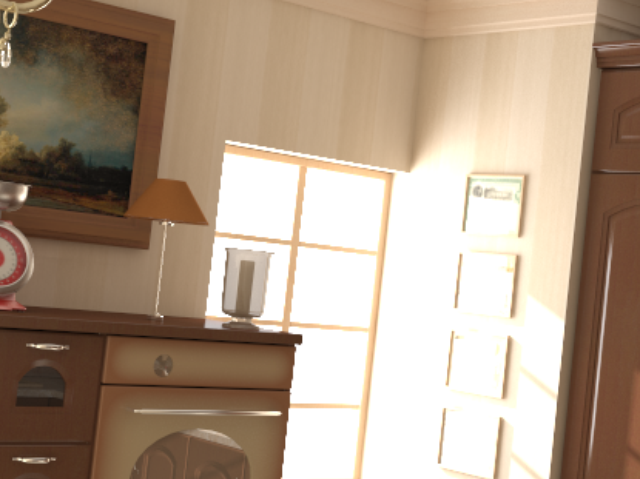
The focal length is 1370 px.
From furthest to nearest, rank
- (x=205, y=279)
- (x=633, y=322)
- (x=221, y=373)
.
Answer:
(x=205, y=279)
(x=633, y=322)
(x=221, y=373)

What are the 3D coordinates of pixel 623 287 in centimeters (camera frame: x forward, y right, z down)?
(398, 90, 14)

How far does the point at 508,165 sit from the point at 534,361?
640mm

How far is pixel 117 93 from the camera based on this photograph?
13.1ft

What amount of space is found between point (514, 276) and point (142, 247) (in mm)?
1149

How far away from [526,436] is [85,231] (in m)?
1.46

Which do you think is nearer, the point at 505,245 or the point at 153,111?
the point at 153,111

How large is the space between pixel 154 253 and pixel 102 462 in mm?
815

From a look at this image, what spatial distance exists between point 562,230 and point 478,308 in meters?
0.42

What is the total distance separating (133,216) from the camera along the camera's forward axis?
375 cm

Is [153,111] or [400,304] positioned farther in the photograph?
[400,304]

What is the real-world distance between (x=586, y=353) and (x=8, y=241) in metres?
1.70

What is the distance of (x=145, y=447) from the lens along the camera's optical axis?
11.7 ft

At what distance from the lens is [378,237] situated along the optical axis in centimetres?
478

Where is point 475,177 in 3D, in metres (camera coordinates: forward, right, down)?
(4.46, 0.51, -0.20)

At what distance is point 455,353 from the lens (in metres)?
4.45

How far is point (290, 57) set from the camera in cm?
440

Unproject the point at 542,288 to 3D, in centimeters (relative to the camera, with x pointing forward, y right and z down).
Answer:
(419, 69, 15)

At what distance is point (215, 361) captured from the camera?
3692 millimetres

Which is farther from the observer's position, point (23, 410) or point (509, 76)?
point (509, 76)

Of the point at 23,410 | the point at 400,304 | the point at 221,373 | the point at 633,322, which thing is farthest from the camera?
the point at 400,304

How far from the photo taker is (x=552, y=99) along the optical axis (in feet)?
13.9

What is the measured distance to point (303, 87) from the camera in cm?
443
